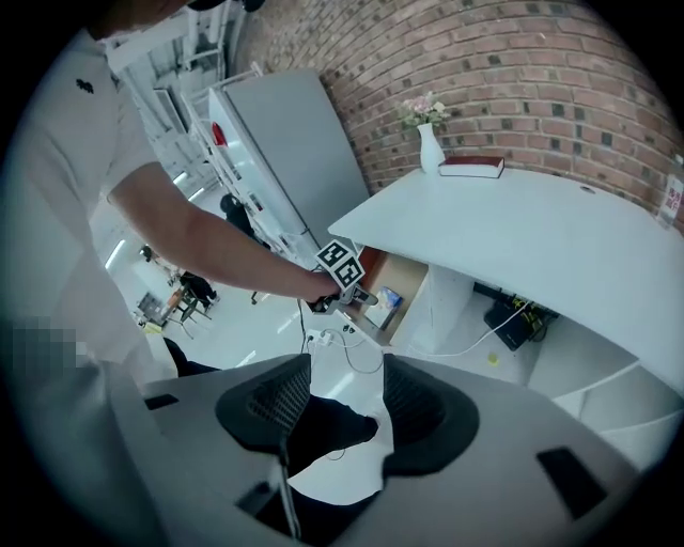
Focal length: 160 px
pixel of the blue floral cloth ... Not in this picture.
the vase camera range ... 53.1 centimeters.
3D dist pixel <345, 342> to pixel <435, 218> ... 98.2 centimeters.
